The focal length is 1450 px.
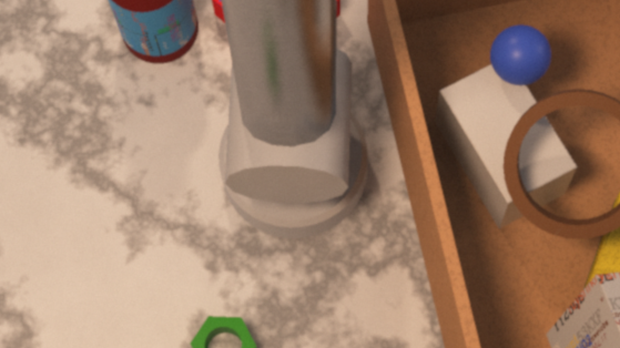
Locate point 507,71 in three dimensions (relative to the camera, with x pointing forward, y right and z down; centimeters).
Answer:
(94.3, 12.8, -6.7)

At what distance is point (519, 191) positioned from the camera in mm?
920

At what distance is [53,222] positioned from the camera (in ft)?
3.33

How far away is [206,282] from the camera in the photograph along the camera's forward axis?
99.9 cm

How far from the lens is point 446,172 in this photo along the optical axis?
101.6 centimetres

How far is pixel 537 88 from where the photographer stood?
1.03m

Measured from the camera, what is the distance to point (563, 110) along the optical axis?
1.03m

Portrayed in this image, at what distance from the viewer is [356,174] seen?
0.98 meters

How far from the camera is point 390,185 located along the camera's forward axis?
1.02 meters

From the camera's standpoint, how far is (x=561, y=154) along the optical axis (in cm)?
95.3
